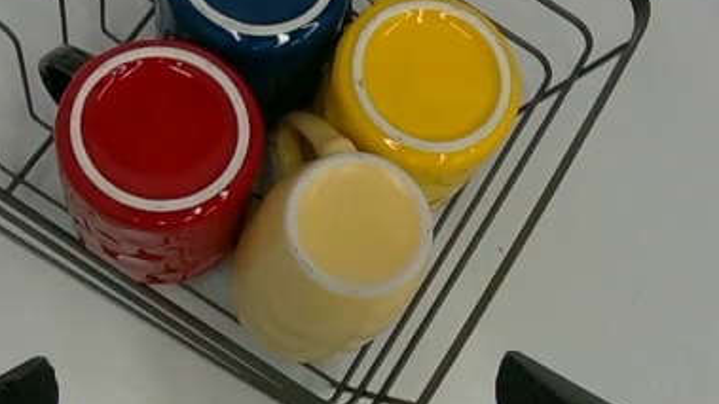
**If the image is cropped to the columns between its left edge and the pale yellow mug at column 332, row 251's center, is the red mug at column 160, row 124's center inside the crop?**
Yes.

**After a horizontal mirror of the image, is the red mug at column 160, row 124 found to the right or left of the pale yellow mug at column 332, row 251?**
Right.

